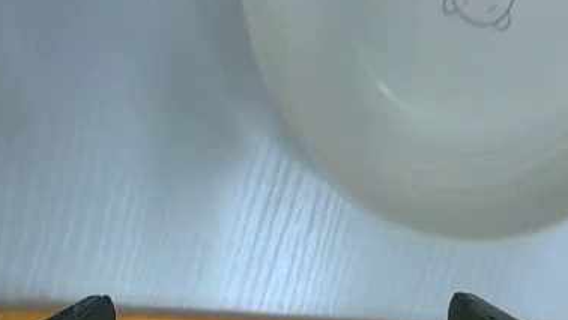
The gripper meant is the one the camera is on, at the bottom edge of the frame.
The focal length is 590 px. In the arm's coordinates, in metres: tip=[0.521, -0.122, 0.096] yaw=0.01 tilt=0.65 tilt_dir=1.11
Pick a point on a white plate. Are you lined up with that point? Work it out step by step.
White plate: pixel (480, 48)
Where the gripper would land if lowered straight down: (217, 233)
Gap right in the image ≈ 0.102 m
Gap up in the image ≈ 0.063 m
Image right, in the arm's axes = (cos(yaw), sin(yaw)) = (cos(0.01), sin(0.01)) = (1.000, 0.010)
Image up, in the arm's axes = (-sin(yaw), cos(yaw)) = (-0.010, 1.000)
Move = gap right * image right + gap up * image up = 0.102 * (1.000, 0.010) + 0.063 * (-0.010, 1.000) = (0.101, 0.064) m
Goal = tip + move = (0.521, -0.122) + (0.101, 0.064) = (0.622, -0.058) m
Length of the move = sqrt(0.101^2 + 0.064^2) = 0.120 m
Lined up (within 0.02 m)? 0.120 >= 0.02, so no
